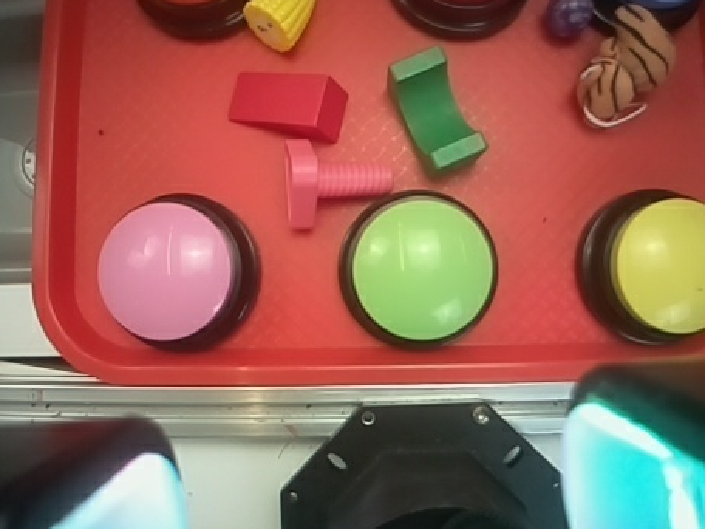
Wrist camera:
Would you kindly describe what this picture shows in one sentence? A robot's gripper is positioned by a red tray that holds several colourful round buttons, toy blocks, a plastic toy bolt and a few other small toys.
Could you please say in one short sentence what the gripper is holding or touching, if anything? The gripper isn't holding anything.
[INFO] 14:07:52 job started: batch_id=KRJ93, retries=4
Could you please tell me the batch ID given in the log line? The batch ID is KRJ93.
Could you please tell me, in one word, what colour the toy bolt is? Pink
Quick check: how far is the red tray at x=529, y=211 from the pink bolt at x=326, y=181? The distance of the red tray at x=529, y=211 from the pink bolt at x=326, y=181 is about 117 millimetres.
